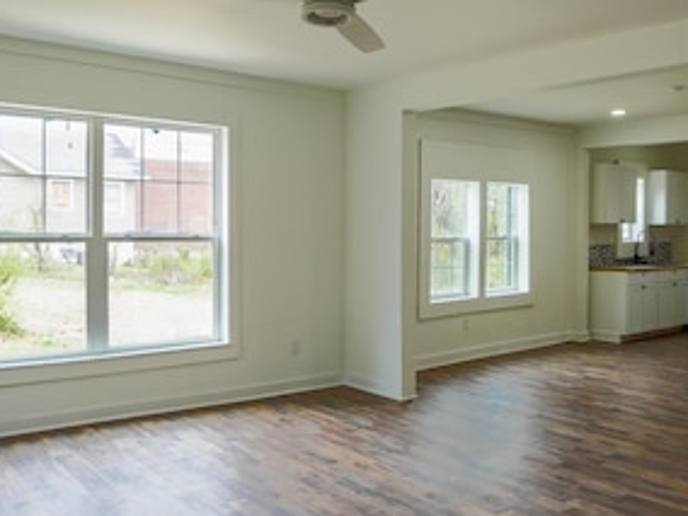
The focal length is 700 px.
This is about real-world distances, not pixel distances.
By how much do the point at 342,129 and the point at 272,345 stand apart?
6.43 feet

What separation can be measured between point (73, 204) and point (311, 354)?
2.32 meters

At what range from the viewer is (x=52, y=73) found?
4.65 meters

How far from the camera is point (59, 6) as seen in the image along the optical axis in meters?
3.76

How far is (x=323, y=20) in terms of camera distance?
9.15ft

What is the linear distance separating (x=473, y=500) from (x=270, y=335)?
2579 millimetres

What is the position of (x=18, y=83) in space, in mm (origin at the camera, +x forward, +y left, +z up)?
(4524, 2123, 1138)

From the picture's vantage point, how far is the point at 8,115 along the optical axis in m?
4.61

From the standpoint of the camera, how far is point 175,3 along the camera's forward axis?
369 cm

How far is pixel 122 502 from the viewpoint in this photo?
3537mm

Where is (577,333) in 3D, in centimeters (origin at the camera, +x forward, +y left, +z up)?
(861, -283, -90)

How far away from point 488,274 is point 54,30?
5.01m

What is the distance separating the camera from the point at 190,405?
5364 millimetres

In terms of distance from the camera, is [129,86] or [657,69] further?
[129,86]

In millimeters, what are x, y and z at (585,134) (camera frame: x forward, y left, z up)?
(8321, -2836, 1466)

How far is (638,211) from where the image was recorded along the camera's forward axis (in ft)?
29.7

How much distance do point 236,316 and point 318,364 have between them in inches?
37.1

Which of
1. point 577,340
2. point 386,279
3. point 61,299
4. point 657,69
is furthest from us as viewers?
point 577,340

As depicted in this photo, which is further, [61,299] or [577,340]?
[577,340]

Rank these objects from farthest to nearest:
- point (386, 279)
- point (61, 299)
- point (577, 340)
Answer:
point (577, 340), point (386, 279), point (61, 299)

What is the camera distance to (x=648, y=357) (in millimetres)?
7510

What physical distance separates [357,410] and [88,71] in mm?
3112

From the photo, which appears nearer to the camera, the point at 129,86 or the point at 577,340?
the point at 129,86
